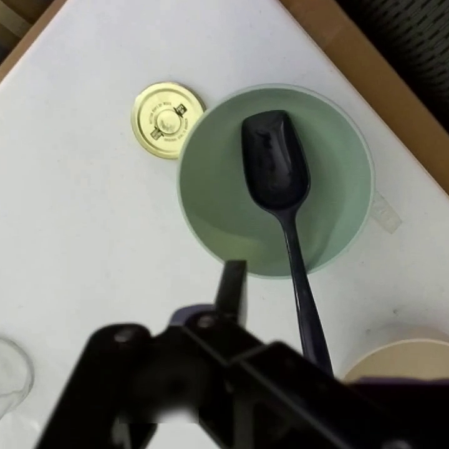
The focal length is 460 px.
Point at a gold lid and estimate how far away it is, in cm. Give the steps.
Location: (169, 108)
Opposite edges: (145, 148), (180, 85)
Size in pixels = √((180 - 145)² + (148 - 85)²) = 72 px
Actual size ≈ 6.4 cm
Depth = focal length · actual size / size in pixels = 460 · 6.4 / 72 = 40.9 cm
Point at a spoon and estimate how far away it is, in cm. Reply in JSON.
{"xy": [274, 163], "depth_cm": 37.2}
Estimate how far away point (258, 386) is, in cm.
8.8
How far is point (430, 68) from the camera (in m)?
0.47
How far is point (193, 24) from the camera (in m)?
0.39
